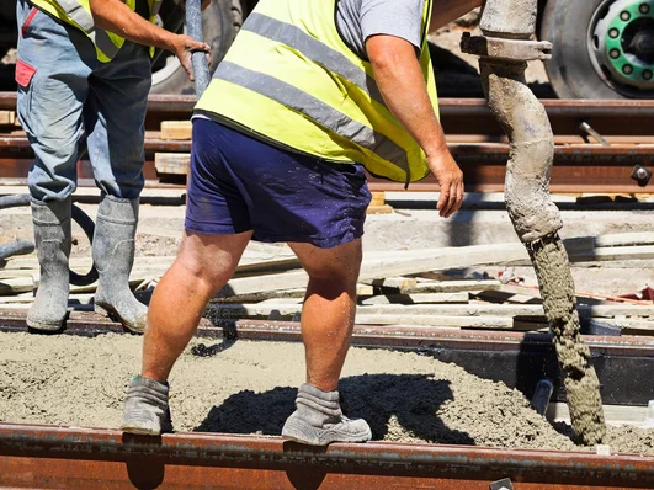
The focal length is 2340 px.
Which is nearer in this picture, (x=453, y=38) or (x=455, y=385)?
(x=455, y=385)

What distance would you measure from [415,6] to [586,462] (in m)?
1.44

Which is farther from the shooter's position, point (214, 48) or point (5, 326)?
point (214, 48)

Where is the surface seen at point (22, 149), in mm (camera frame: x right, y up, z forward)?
(-2151, 675, 16553)

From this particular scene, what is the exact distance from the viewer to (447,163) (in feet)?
22.9

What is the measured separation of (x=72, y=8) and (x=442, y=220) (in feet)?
19.9

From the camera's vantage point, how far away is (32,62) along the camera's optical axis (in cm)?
1014

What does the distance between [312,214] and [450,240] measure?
8568 mm

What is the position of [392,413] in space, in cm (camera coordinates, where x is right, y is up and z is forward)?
(25, -63, 883)

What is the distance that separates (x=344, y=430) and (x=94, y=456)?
81cm

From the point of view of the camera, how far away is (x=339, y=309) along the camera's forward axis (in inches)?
294

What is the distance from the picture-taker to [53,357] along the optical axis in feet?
32.2

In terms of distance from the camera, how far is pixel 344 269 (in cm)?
745

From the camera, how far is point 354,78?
7122mm

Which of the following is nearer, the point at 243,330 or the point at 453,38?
the point at 243,330

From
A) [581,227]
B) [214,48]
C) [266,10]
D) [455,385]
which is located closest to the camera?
[266,10]

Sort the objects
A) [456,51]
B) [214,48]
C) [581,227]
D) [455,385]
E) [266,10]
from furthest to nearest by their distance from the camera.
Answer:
1. [456,51]
2. [214,48]
3. [581,227]
4. [455,385]
5. [266,10]

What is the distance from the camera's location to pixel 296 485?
7.37 m

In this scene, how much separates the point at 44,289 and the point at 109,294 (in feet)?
1.01

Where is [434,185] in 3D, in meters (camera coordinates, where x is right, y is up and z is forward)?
(0.75, 0.42, 16.39)

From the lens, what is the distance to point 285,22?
23.7 feet

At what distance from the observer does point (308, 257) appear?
741 centimetres

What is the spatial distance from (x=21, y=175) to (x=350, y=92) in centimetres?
969
